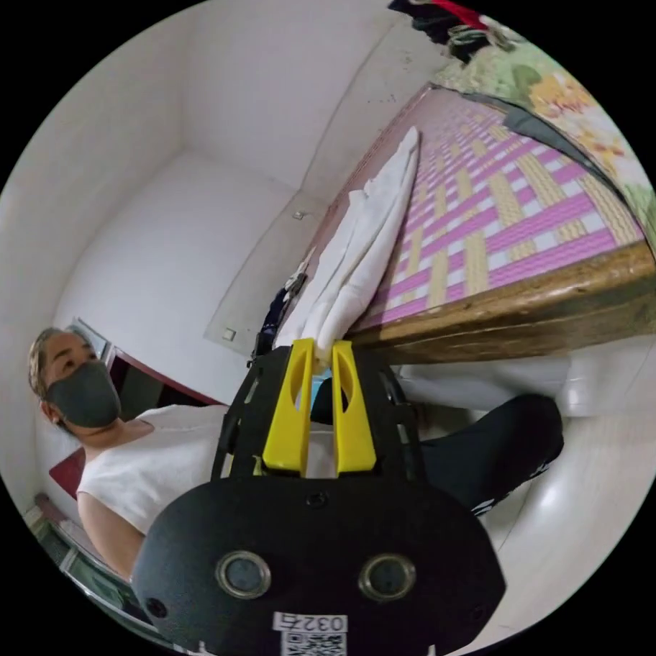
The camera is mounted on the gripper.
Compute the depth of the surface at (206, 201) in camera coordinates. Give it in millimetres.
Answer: Approx. 1817 mm.
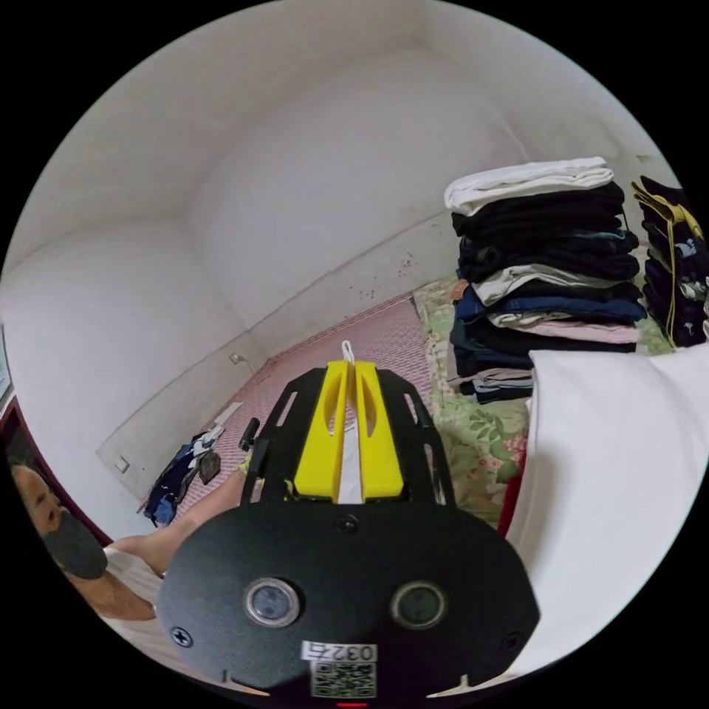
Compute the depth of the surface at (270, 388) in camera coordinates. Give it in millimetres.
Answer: Approx. 1602 mm.
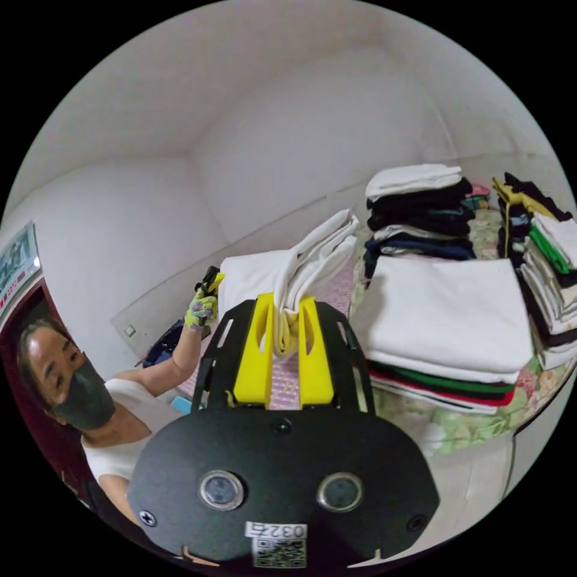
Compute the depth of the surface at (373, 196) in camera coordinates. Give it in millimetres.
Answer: Approx. 499 mm.
